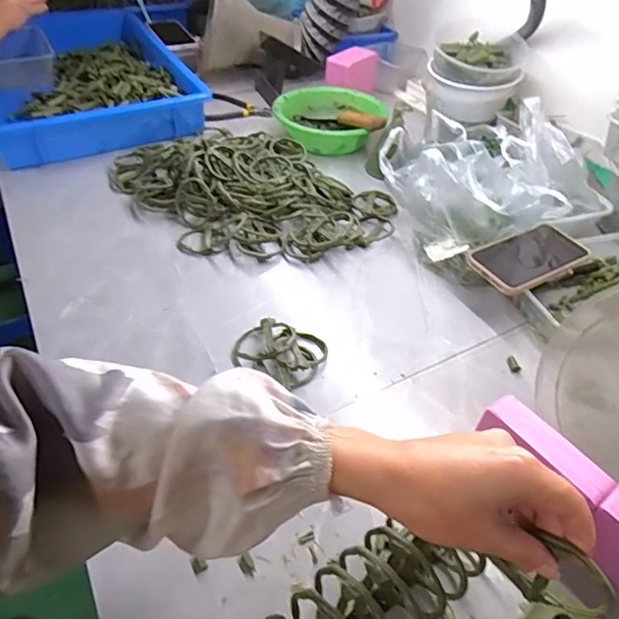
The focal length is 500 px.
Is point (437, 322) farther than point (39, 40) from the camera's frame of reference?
No

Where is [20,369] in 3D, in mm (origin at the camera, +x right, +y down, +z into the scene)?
(-160, 34, 276)

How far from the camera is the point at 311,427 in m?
0.29

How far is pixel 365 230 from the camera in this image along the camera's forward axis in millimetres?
724

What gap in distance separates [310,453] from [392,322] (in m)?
0.34

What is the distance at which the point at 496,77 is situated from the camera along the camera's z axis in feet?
2.78

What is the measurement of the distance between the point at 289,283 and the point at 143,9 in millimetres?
995

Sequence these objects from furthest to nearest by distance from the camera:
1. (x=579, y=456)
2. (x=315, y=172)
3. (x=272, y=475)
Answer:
(x=315, y=172)
(x=579, y=456)
(x=272, y=475)

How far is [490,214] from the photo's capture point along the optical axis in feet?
2.10

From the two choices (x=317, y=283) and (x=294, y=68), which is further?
(x=294, y=68)

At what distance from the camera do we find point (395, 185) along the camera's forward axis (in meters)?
0.73

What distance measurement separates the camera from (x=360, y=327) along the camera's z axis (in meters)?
0.59

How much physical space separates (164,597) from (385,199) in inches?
23.79

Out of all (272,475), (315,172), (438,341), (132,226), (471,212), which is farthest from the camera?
(315,172)

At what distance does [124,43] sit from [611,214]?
1.11 m

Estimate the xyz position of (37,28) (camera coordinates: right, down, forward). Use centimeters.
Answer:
(-59.5, -61.6, 109.0)

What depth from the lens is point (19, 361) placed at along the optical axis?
0.901 ft

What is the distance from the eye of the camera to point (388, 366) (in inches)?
21.72

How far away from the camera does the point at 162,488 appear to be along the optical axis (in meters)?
0.28

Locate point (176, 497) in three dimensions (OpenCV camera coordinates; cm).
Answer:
(-7.6, 10.7, 28.3)

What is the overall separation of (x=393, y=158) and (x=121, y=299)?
43.5 cm

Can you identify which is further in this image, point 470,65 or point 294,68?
point 294,68

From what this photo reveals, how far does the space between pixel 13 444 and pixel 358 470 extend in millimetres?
182
